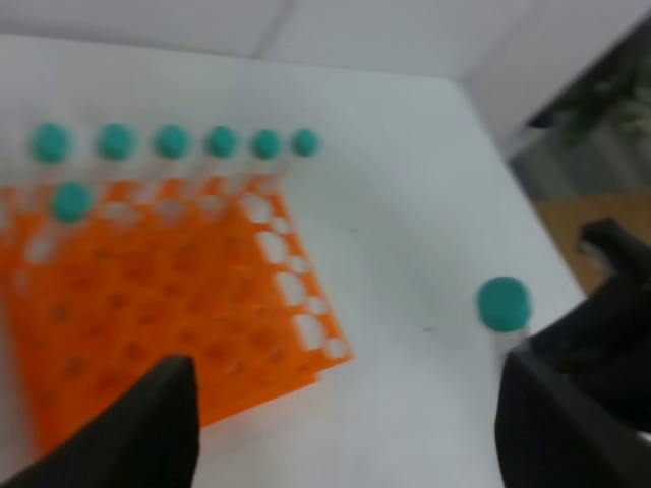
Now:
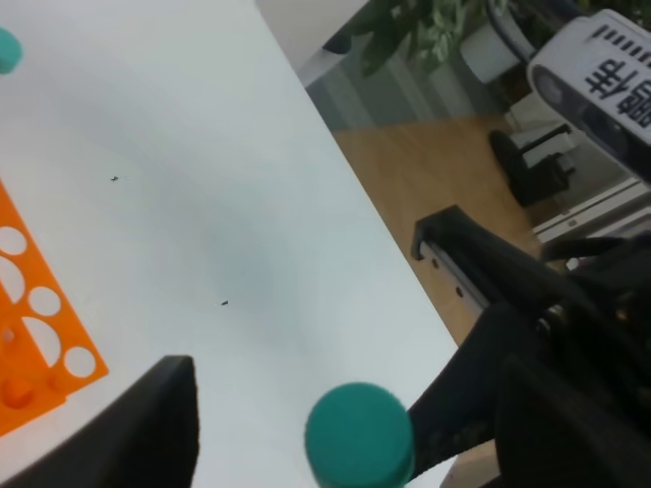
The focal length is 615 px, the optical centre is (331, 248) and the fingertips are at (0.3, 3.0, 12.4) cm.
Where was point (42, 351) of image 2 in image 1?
[308, 342]
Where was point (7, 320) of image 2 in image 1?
[291, 316]
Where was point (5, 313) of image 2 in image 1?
[291, 312]
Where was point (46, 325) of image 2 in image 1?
[317, 321]
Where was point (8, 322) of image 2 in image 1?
[291, 318]
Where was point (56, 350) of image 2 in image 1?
[322, 337]
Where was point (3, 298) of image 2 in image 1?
[290, 301]
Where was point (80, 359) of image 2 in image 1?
[337, 346]
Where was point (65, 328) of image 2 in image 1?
[329, 324]
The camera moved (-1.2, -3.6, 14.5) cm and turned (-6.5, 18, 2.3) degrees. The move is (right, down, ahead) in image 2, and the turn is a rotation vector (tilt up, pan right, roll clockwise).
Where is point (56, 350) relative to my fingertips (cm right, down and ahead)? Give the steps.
Match in image 1: (322, 337)
Lens distortion: small
Without the rotation = (322, 337) rotated by (6.5, -18, -2.3) degrees = (125, 273)
Shift in y = 273 - 350 = -77 px
Pixels from centre = 273 - 248 = 25 px
Depth = (focal length * move down - pixels from centre * move ahead) / shift = (615 * (-3.6) - 25 * 14.5) / (-77) = (-2214 - 362.5) / (-77) = -2576.5 / (-77) = 33.5 cm
Right of the camera = (x - centre x) * depth / focal length = (56 - 331) * 33.5 / 615 = -15.0 cm
Down from the camera = (y - centre y) * depth / focal length = (350 - 248) * 33.5 / 615 = 5.6 cm
Offset = (right, down, depth) - fingertips = (-15.0, 5.6, 33.5) - (0.3, 3.0, 12.4) = (-15.3, 2.6, 21.1) cm
Between the fingers? no
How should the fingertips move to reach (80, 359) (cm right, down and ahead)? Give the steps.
Match in image 1: (337, 346)
Lens distortion: small
Without the rotation = (337, 346) rotated by (6.5, -18, -2.3) degrees = (142, 281)
Shift in y = 281 - 359 = -78 px
Pixels from centre = 281 - 248 = 33 px
Depth = (focal length * move down - pixels from centre * move ahead) / shift = (615 * (-3.6) - 33 * 14.5) / (-78) = (-2214 - 478.5) / (-78) = -2692.5 / (-78) = 34.5 cm
Right of the camera ~ -13.9 cm
Down from the camera ~ 6.2 cm
Offset = (right, down, depth) - fingertips = (-13.9, 6.2, 34.5) - (0.3, 3.0, 12.4) = (-14.2, 3.2, 22.1) cm
Between the fingers? no
